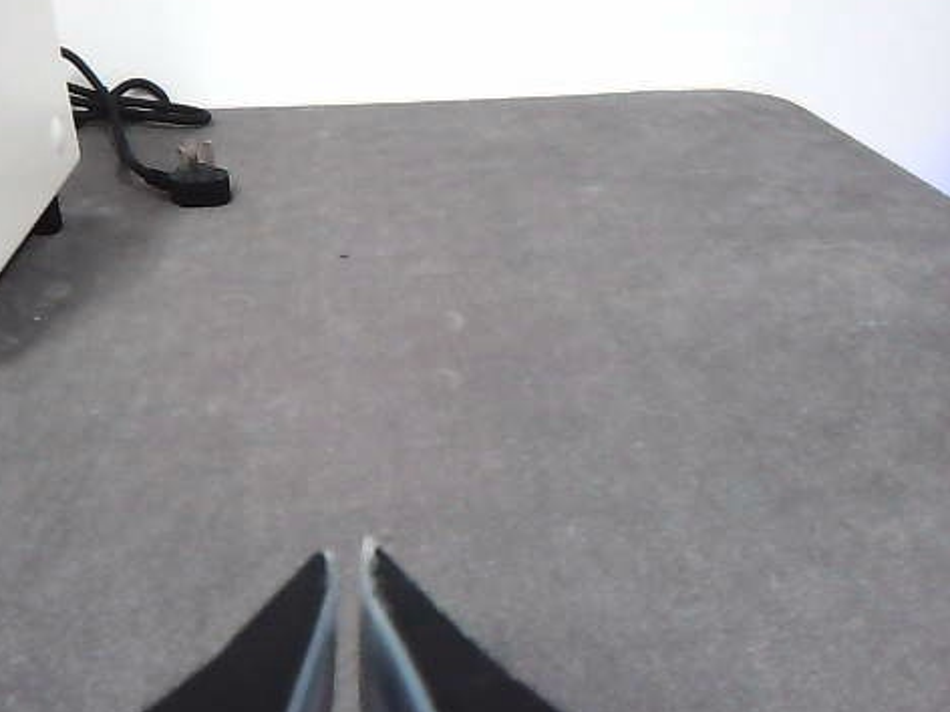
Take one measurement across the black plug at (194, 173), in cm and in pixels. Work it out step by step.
True size ≈ 3.5 cm
Edges: (172, 173), (228, 173)
Size in pixels = 228 - 172 = 56 px
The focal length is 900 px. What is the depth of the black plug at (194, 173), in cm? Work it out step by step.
Depth = focal length * true size / size in pixels = 900 * 3.5 / 56 = 56.2 cm
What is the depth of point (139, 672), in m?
0.264
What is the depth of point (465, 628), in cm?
27.8
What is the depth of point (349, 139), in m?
0.667
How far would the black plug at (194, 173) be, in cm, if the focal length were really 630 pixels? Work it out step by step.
Depth = focal length * true size / size in pixels = 630 * 3.5 / 56 = 39.4 cm
